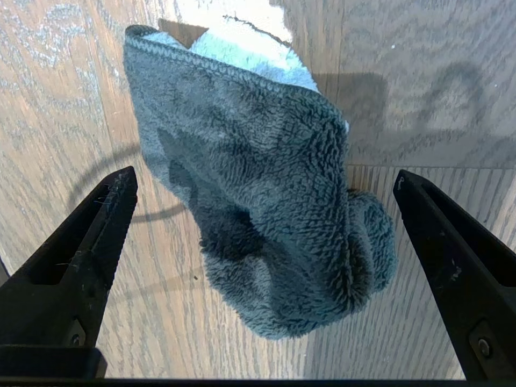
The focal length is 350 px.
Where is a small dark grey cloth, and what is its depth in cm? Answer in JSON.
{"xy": [243, 133], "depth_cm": 12.0}
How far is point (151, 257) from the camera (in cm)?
24.7
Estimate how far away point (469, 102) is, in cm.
16.1
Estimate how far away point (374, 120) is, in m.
0.173
